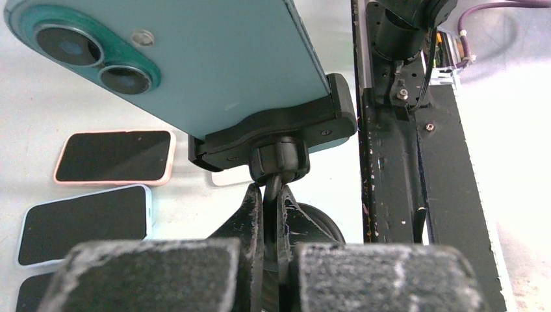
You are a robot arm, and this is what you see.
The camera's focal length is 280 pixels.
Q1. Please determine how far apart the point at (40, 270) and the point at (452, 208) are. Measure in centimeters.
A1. 47.0 centimeters or so.

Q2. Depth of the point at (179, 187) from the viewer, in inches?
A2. The point at (179, 187) sits about 13.6 inches away.

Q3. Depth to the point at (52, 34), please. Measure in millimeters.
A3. 70 millimeters, roughly.

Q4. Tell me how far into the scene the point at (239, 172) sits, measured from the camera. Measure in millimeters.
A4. That's 344 millimeters.

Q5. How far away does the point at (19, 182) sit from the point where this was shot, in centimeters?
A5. I'd estimate 36.3 centimeters.

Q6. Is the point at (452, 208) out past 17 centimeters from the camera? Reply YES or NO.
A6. YES.

